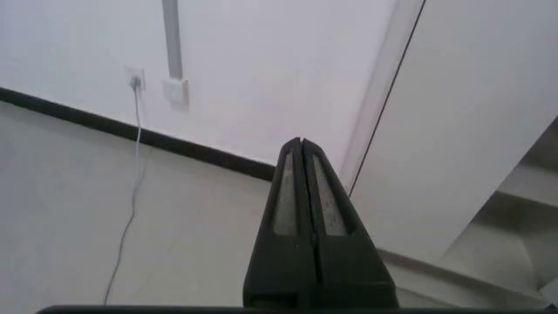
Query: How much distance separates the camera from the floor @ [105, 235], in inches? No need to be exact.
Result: 33 inches
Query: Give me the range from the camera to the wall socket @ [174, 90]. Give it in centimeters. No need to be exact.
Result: 92 centimeters
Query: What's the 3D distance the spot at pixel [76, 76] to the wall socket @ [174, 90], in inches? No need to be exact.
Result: 17 inches
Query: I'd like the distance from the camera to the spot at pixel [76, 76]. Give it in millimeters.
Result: 1032 millimeters
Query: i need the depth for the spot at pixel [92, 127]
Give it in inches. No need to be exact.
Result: 45 inches
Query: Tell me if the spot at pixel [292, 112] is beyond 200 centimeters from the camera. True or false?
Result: False
